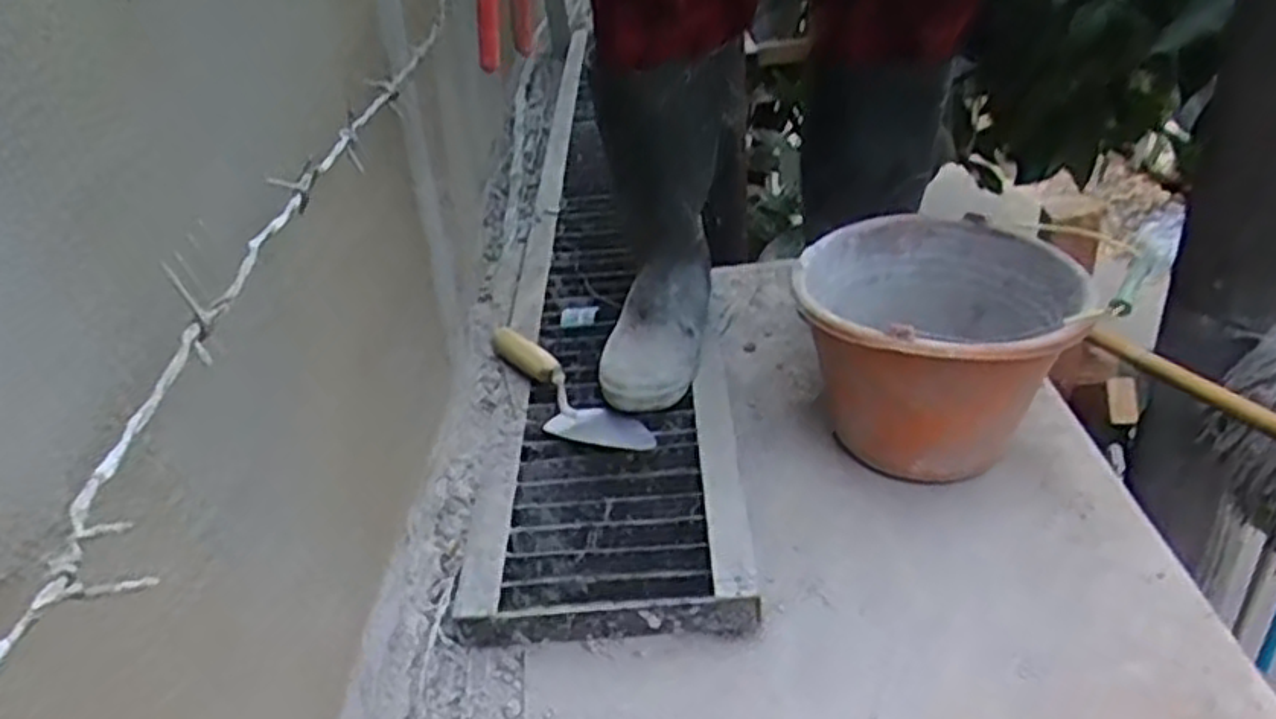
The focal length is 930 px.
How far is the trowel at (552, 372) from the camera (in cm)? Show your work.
Edges: (492, 332), (649, 451)
True size ~ 22.0 cm
Size in pixels = sqrt((649 - 492)**2 + (451 - 332)**2) = 197 px
Depth = focal length * true size / size in pixels = 930 * 22.0 / 197 = 103.9 cm
